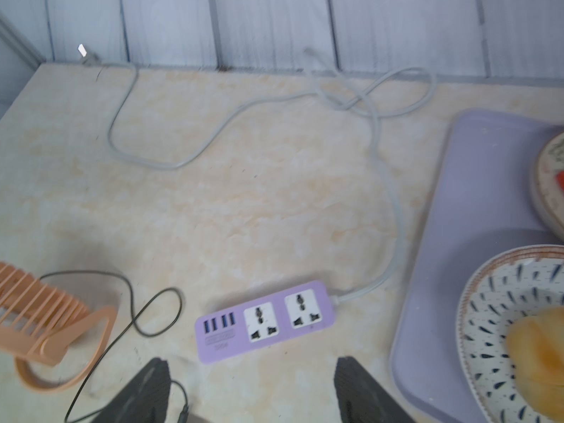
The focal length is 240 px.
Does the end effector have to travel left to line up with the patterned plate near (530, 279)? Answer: No.
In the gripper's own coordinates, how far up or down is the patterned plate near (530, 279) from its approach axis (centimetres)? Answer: 7.1 cm down.
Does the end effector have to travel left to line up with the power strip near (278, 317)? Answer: No.
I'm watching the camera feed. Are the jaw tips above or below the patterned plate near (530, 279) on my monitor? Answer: Below.
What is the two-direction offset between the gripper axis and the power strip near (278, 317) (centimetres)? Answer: 2.7 cm right, 11.7 cm down.
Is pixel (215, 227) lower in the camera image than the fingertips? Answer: No.
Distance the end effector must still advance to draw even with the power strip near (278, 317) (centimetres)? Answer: 12.7 cm.
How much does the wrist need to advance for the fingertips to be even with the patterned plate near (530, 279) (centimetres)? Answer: 13.4 cm.
